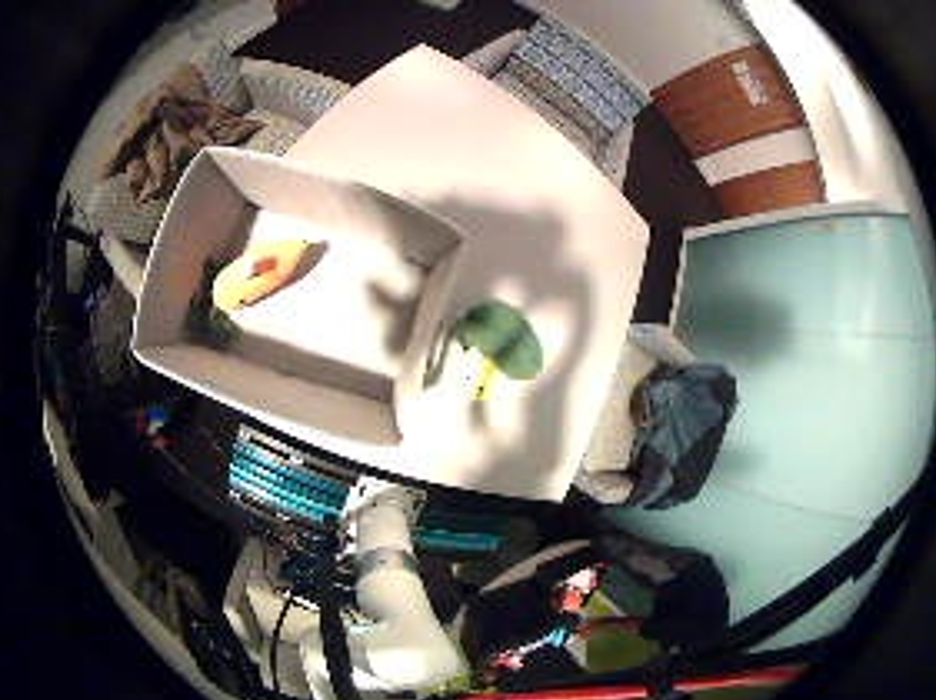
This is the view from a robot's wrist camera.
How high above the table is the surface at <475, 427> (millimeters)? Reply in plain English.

Measured up from the table, the surface at <475, 427> is at 0 mm.

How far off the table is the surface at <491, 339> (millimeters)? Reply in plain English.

Relative to the table, the height of the surface at <491, 339> is 82 mm.

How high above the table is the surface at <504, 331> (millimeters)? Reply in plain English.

Relative to the table, the height of the surface at <504, 331> is 88 mm.

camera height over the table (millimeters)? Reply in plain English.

The camera is 393 mm above the table.

